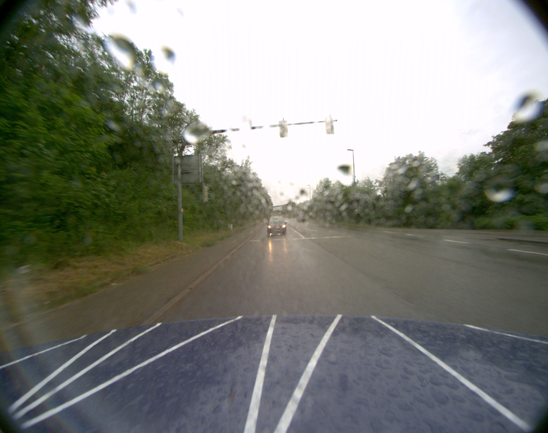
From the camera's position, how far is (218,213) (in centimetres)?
1724

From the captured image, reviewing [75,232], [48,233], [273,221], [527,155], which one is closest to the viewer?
[48,233]

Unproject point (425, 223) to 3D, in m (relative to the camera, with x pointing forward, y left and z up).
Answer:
(24.83, -19.36, -0.62)

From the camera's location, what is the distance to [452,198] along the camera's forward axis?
26.8m

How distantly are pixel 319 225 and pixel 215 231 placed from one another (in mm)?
16478

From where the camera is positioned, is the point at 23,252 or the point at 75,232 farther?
the point at 75,232

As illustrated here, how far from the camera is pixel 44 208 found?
4.49 meters

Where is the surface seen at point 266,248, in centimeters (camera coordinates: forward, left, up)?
(1023, 48, -157)

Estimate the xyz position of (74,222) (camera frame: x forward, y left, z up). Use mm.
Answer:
(5242, 5465, -102)

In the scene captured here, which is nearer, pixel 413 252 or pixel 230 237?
pixel 413 252

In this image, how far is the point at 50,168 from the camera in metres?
4.71

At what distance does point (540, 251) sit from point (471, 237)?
476cm

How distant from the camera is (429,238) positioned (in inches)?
466

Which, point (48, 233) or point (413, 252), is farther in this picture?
point (413, 252)

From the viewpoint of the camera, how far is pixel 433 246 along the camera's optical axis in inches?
361

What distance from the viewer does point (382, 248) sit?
29.7ft

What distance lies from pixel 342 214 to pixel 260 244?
22.7 metres

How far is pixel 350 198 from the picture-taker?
2582cm

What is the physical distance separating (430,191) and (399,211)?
483 cm

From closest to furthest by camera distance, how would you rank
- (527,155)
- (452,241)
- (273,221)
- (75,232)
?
(75,232) < (452,241) < (273,221) < (527,155)

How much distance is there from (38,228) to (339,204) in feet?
98.4

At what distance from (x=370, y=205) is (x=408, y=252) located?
17.8 m

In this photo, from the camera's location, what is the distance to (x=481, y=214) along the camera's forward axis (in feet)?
82.8
